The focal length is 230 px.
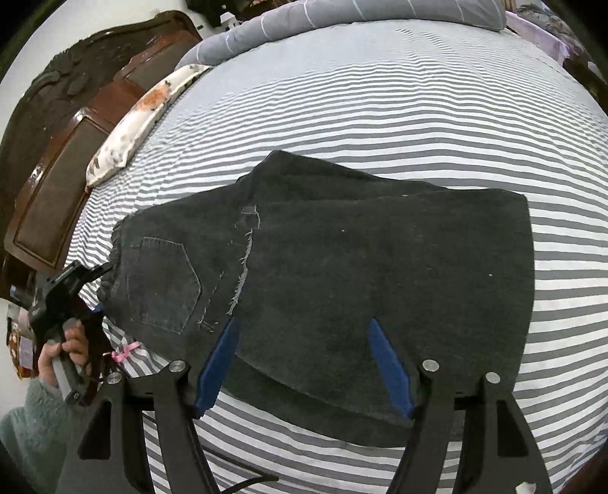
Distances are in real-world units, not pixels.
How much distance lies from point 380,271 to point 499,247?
106mm

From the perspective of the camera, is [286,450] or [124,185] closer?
[286,450]

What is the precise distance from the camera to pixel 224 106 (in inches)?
16.19

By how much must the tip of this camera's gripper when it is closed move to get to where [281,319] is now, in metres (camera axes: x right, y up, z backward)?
(-0.018, -0.016, -0.064)

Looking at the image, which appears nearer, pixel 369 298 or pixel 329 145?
pixel 369 298

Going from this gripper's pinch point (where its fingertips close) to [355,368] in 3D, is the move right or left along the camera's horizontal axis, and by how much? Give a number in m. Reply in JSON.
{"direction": "right", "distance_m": 0.039}

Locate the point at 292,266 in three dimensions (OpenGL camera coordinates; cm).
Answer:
(-0.8, -0.8, -20.4)

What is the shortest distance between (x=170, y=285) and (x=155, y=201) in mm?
191

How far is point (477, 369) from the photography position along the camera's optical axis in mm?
122

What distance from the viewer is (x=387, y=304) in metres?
0.17

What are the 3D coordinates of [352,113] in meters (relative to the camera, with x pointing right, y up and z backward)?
(0.066, 0.187, -0.257)

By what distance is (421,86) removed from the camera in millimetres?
242

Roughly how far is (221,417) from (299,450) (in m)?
0.09

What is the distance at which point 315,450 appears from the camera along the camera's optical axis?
0.14 metres

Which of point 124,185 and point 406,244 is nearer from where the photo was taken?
point 406,244

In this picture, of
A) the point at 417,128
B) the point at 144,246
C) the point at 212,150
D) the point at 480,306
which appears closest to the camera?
the point at 480,306

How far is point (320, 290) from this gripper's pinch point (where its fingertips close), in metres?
0.06

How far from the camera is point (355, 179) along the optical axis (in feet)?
0.68

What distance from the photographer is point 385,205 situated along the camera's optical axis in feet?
0.62

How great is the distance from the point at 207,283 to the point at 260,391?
0.398 feet

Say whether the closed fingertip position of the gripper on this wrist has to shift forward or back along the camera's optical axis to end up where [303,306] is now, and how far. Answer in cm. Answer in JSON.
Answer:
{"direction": "forward", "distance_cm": 6.0}

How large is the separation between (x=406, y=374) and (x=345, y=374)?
0.10 metres

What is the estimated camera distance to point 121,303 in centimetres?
26.8

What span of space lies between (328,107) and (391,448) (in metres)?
0.39

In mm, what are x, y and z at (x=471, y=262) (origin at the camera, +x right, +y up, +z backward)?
(132, -4, -146)

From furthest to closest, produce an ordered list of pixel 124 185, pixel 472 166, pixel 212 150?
pixel 124 185, pixel 212 150, pixel 472 166

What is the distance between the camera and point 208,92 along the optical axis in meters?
0.53
